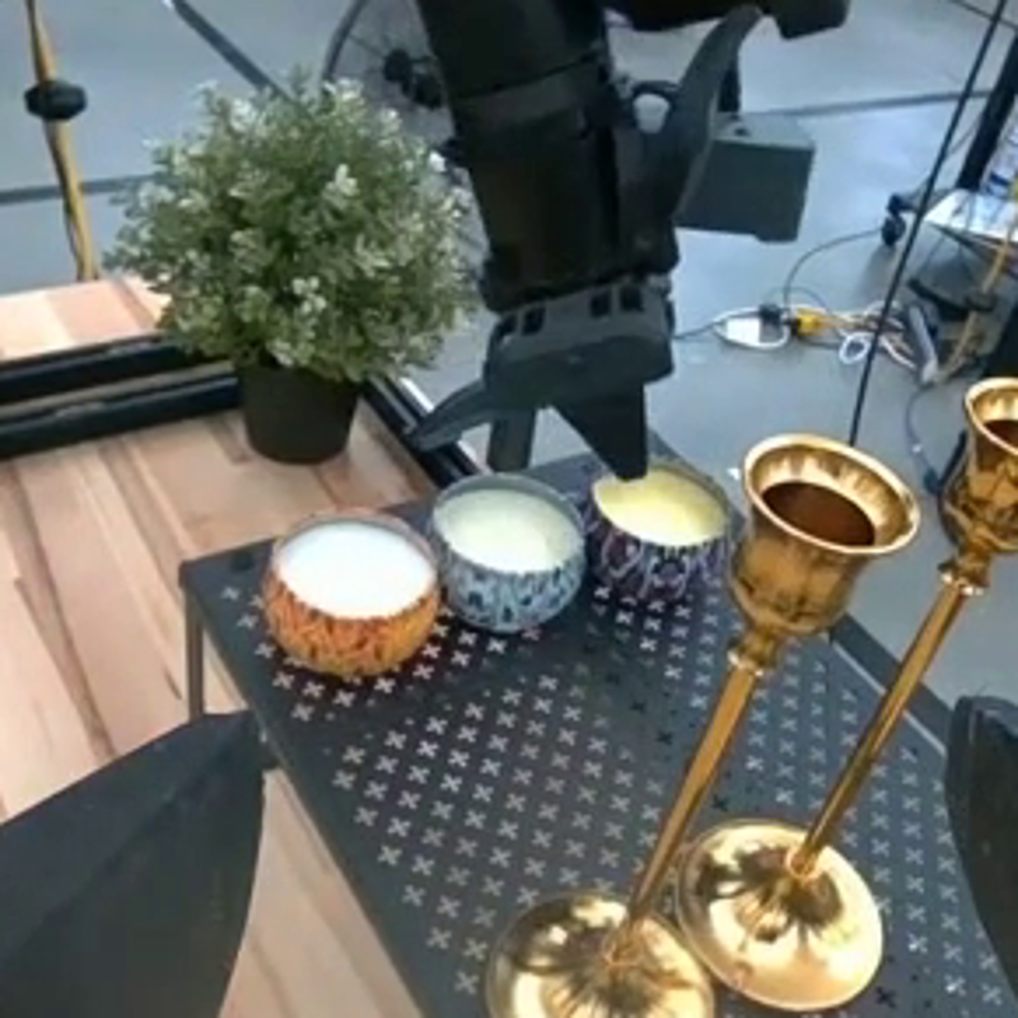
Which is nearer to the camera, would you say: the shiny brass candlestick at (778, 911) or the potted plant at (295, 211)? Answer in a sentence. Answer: The shiny brass candlestick is nearer the lens.
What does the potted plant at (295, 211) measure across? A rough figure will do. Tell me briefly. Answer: Roughly 0.17 metres.
